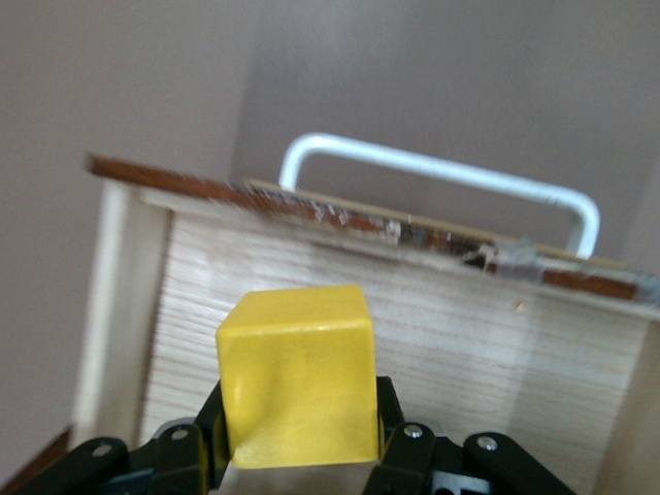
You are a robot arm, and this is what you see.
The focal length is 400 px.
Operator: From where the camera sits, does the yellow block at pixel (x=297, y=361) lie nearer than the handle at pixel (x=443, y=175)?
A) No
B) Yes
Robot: B
